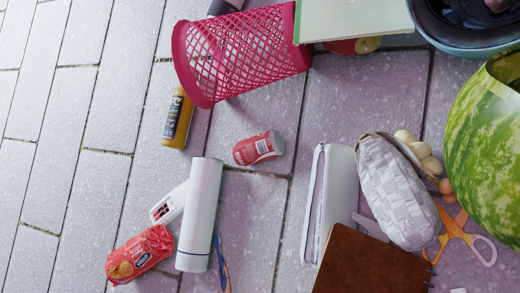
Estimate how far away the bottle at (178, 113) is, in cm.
85.2
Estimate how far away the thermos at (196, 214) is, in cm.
76.4
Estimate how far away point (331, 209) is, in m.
0.583
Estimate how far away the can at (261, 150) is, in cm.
73.0
